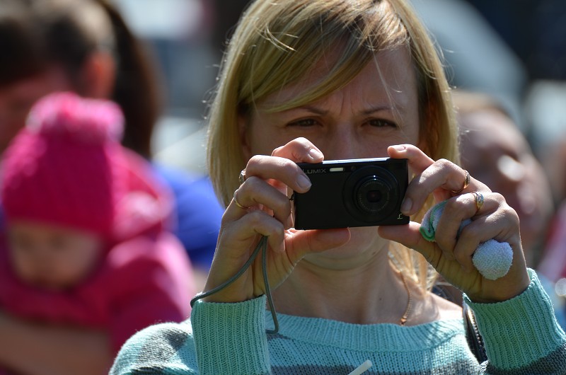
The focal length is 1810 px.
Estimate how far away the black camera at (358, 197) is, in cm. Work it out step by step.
Opposite edges: (292, 195), (407, 189)
Physical size: about 23.1 cm
Apparent size = sqrt((407 - 292)^2 + (195 - 189)^2) = 115 px
Depth = focal length * physical size / apparent size = 1810 * 23.1 / 115 = 363.6 cm
